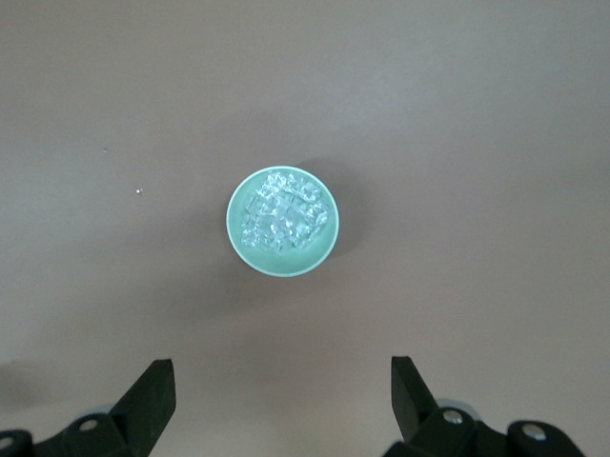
Where in the image can you see the bowl? If it isn't there, say 'skip'.
column 327, row 246

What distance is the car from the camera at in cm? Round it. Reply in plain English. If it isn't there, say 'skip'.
skip

Estimate the distance between the camera and pixel column 71, row 191. Report lengths in cm. Round it. Reply in plain English.
49 centimetres from the camera.

Pixel column 208, row 100 — depth in cm? Round it. Reply in plain English.
Maybe 46 centimetres.

